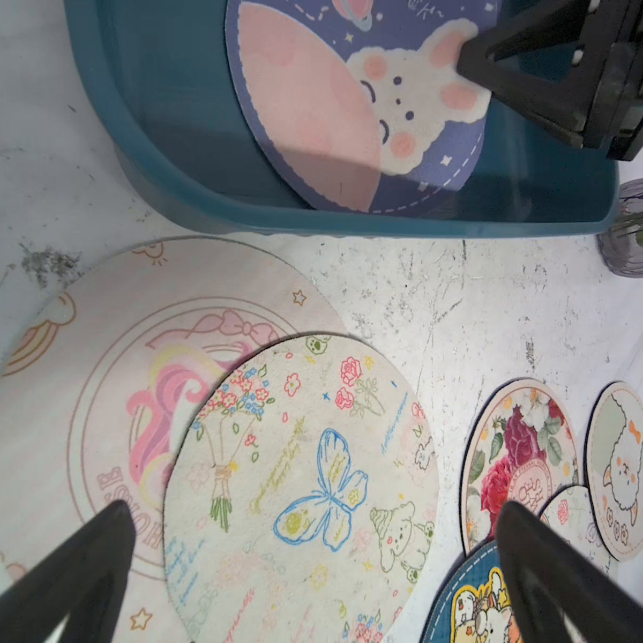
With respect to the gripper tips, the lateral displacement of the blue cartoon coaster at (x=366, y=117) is 2.8 centimeters to the right.
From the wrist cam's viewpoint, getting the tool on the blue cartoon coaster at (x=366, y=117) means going up.
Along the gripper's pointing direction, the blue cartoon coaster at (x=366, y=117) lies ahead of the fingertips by 20.0 centimeters.
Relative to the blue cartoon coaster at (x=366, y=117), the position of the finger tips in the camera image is lower.
